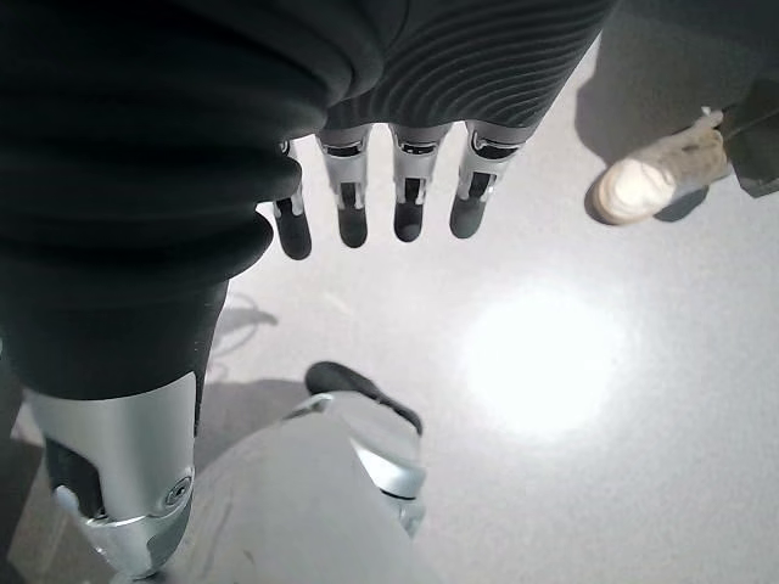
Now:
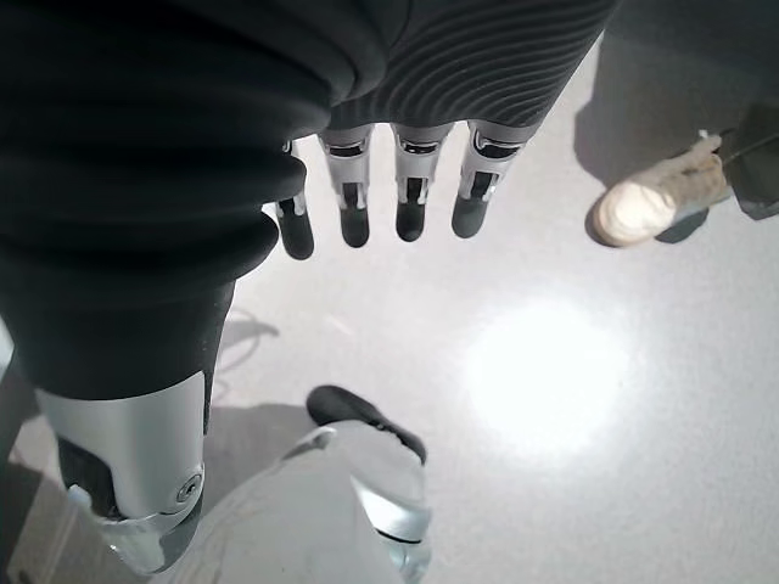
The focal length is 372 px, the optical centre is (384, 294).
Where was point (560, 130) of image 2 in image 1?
[563, 108]
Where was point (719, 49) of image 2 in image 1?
[725, 24]
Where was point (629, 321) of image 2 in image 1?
[625, 300]
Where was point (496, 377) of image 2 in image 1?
[492, 354]
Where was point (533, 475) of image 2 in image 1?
[527, 449]
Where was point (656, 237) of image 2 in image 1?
[655, 215]
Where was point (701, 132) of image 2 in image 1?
[704, 108]
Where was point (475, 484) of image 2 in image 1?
[470, 458]
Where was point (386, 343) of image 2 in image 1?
[384, 321]
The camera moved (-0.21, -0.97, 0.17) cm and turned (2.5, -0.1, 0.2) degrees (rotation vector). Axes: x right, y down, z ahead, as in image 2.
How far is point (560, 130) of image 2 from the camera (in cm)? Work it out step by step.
Match in image 1: (563, 108)
Lens distortion: small
Without the rotation = (563, 108) rotated by (-2.5, 0.1, -0.2) degrees = (560, 127)
Shift in y = 127 - 130 = -3 px, too small to triangulate
Estimated depth ≈ 62.5 cm
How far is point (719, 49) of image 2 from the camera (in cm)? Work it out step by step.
Match in image 1: (725, 24)
Lens distortion: too large to triangulate
Estimated depth ≈ 63.4 cm
